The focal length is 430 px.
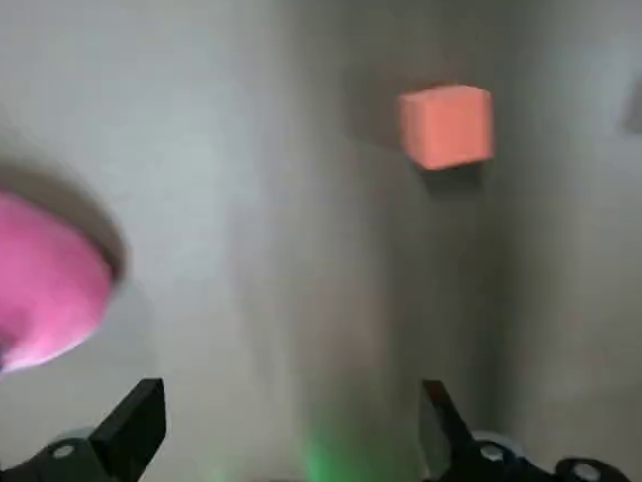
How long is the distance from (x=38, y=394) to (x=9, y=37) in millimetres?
413

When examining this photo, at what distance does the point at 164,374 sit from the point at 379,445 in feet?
1.074

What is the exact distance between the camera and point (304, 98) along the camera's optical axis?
0.421 m

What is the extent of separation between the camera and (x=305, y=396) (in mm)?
579

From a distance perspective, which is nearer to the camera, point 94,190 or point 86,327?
point 86,327

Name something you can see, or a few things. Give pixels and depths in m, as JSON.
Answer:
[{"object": "orange block", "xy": [446, 125], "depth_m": 0.388}]

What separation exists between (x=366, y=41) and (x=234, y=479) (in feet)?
1.999

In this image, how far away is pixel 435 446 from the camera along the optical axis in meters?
0.119

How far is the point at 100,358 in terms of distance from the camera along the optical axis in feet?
1.711

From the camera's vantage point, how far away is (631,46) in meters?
0.430

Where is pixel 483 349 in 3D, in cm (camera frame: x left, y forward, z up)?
(-21.7, 57.6, -14.5)

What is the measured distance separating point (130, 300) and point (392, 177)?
32.5cm

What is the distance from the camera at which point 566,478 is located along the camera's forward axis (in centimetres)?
8.9

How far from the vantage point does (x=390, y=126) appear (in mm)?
440

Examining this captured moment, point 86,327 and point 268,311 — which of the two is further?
point 268,311

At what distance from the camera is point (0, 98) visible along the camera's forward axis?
0.393m

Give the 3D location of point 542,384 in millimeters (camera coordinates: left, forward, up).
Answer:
(-316, 614, -205)

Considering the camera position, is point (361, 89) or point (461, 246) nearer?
point (361, 89)
